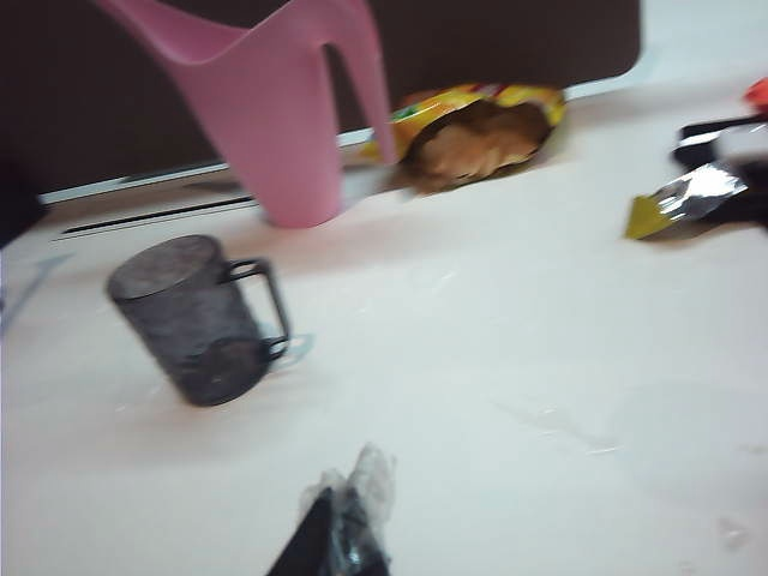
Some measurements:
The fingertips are 16.3 cm off the table.
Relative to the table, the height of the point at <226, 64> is 17.7 cm.
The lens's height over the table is 24.2 cm.
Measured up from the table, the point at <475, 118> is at 4.8 cm.
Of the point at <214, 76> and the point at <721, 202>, the point at <214, 76> is higher.
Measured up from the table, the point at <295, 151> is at 8.6 cm.
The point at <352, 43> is 16.6 cm above the table.
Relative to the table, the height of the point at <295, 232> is 0.0 cm.
